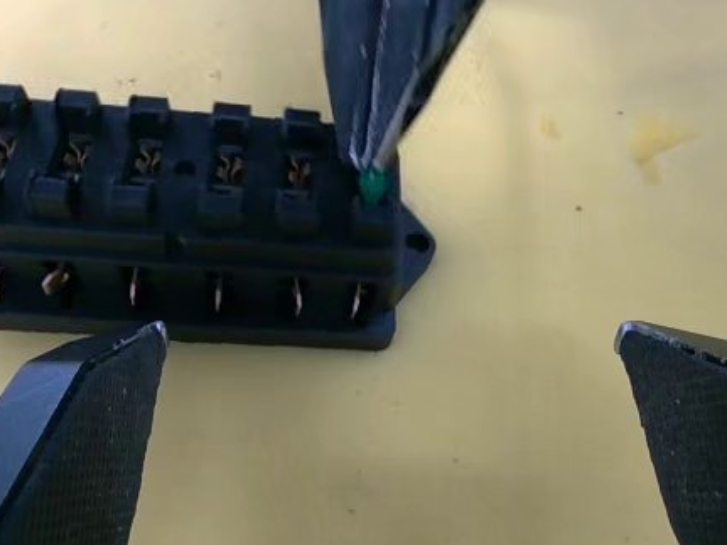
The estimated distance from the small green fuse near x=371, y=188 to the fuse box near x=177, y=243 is 1.5 inches.
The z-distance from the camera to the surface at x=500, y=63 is 7.7 inches.
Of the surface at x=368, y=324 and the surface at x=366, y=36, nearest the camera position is the surface at x=366, y=36.
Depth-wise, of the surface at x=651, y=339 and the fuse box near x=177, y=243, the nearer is the surface at x=651, y=339.
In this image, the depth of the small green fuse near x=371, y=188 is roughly 4.9 inches.
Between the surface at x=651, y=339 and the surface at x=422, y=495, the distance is 2.2 inches.
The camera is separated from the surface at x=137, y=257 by 5.0 inches.
